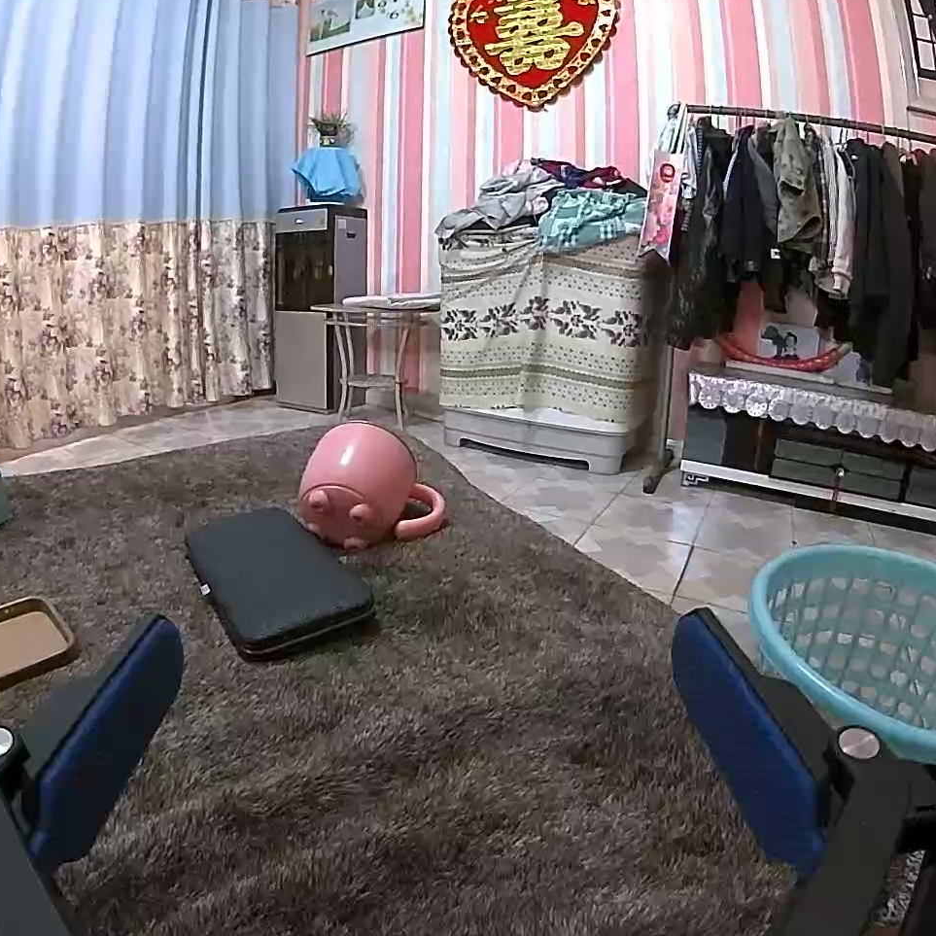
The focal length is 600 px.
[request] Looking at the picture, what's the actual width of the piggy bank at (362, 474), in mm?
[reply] 83 millimetres
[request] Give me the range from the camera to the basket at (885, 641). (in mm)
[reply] 377 millimetres
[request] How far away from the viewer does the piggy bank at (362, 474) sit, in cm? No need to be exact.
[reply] 40 centimetres
